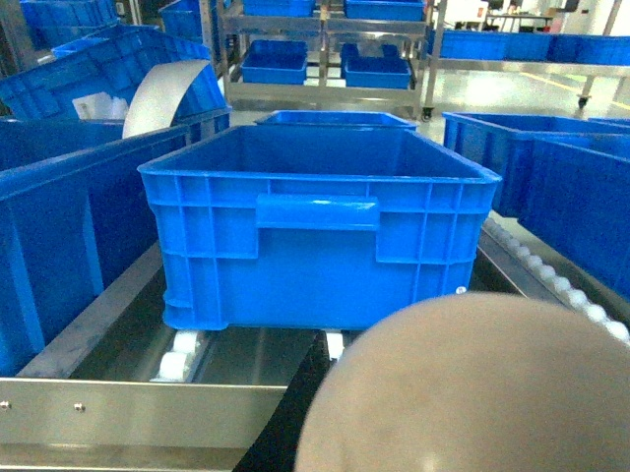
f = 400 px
**Question:** What's the camera depth reading for the tray at pixel (320,270)?
**Answer:** 15 inches

**Question:** i need the depth for the spot at pixel (455,160)
**Answer:** 16 inches

**Question:** What's the z-distance of the spot at pixel (127,103) from the camera?
**Answer:** 32 inches

**Question:** For the grey curved sheet at pixel (162,93) and the spot at pixel (202,427), which is farther from the camera?
**Answer:** the grey curved sheet at pixel (162,93)

